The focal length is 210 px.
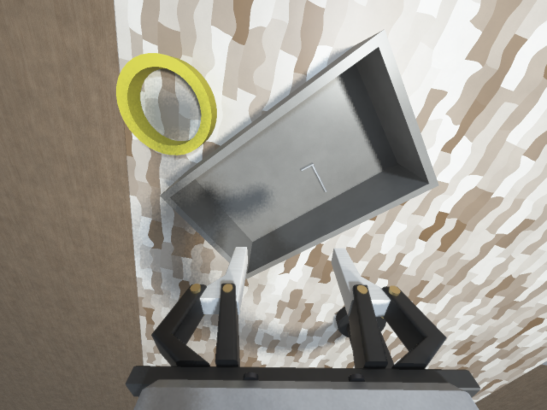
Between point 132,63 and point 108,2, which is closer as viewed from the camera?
point 132,63

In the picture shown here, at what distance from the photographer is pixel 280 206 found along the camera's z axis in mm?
303

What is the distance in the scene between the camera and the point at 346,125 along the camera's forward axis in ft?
0.816

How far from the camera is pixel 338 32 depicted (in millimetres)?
210

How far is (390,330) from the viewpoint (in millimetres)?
444

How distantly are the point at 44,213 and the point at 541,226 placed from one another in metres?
1.788

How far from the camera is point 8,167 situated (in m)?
1.004

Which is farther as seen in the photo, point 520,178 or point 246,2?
point 520,178

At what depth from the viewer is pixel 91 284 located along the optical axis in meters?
1.384

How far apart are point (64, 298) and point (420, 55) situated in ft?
7.045

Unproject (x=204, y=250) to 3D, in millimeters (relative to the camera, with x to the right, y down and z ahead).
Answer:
(-112, 75, 350)

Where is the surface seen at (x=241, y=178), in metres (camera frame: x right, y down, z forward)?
(-0.042, -0.036, 0.284)

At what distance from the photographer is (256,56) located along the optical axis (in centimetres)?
22.1

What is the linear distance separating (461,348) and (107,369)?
8.733 feet

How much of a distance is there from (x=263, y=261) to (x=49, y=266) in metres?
1.737

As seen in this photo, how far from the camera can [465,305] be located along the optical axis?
0.400 m

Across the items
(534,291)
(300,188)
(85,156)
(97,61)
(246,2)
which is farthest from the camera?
(85,156)
